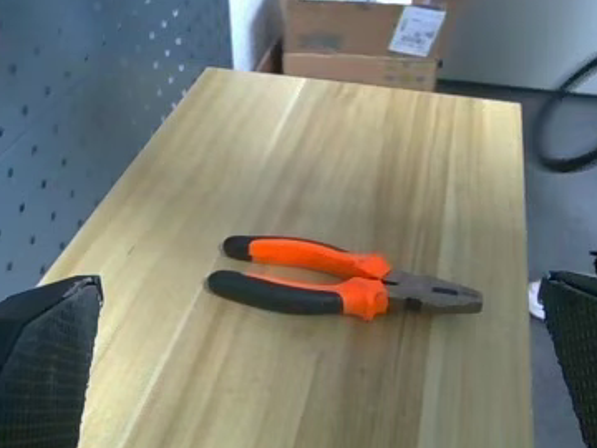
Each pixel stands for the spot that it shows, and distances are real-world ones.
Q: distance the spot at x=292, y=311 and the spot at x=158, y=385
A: Best guess: 86 millimeters.
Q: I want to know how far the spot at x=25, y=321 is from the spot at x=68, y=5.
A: Looks like 353 millimeters.
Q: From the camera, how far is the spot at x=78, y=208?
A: 437 millimeters.
